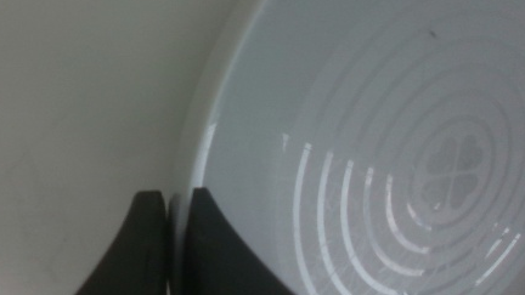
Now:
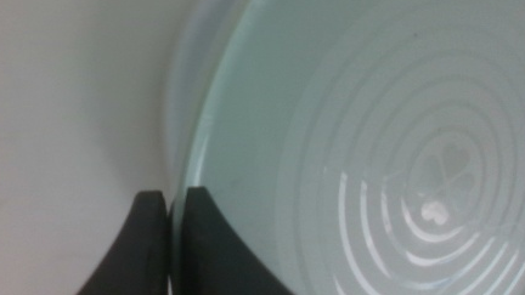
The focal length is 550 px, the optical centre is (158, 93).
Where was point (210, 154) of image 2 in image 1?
moved
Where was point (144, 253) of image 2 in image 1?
on the gripper
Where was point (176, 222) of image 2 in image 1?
on the gripper
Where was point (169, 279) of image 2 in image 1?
on the gripper
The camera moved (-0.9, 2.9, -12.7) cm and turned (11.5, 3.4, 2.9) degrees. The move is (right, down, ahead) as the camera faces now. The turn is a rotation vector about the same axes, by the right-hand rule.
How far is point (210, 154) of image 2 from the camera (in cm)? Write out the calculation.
Same point in image 1: it moved, so can't triangulate
Estimated depth ≈ 12.4 cm
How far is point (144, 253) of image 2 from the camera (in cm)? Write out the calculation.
Same point in image 1: it moves with the camera, so can't triangulate
Estimated depth ≈ 8.9 cm
